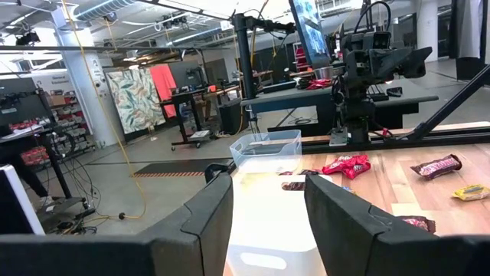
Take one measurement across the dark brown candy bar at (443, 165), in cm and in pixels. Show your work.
True span ≈ 8.8 cm
Opposite edges: (418, 173), (460, 161)
Apparent span = sqrt((460 - 418)^2 + (173 - 161)^2) = 44 px
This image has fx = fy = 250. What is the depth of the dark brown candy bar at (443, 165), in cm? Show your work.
Depth = focal length * true span / apparent span = 250 * 8.8 / 44 = 50.0 cm
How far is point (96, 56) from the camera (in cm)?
509.3
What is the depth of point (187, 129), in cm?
482.8
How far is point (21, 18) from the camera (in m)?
4.118
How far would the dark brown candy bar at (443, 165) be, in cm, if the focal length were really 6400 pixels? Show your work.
Depth = focal length * true span / apparent span = 6400 * 8.8 / 44 = 1280.0 cm
